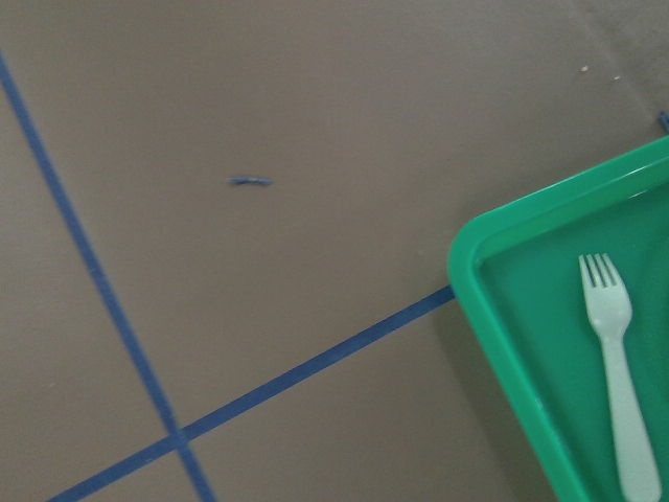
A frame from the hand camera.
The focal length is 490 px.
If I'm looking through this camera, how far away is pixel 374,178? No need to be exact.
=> 0.37 m
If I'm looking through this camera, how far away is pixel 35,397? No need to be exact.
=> 0.37 m
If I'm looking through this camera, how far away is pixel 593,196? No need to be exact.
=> 0.33 m
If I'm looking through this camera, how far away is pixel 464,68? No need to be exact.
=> 0.38 m
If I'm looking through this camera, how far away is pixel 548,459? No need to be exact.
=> 0.30 m
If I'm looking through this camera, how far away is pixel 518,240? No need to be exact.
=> 0.34 m
